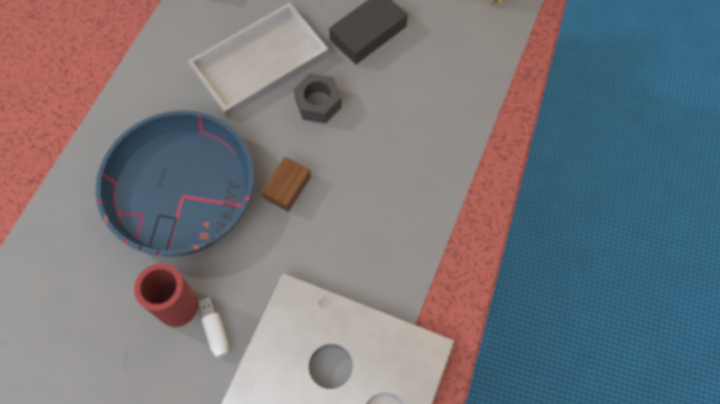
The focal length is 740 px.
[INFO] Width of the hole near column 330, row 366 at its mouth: 29 mm
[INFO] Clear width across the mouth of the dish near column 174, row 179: 105 mm
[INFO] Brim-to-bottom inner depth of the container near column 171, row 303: 46 mm
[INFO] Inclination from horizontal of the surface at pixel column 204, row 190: 0°
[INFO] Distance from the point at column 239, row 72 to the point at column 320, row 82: 69 mm
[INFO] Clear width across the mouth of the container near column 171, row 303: 23 mm
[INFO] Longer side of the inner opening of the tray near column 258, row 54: 89 mm
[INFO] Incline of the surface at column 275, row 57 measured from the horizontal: 0°
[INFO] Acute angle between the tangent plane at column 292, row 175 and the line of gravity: 90°
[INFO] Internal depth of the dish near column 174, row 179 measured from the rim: 17 mm
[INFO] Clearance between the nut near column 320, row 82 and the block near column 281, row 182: 39 mm
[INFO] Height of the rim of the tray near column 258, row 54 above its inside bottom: 8 mm
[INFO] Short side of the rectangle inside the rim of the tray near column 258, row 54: 49 mm
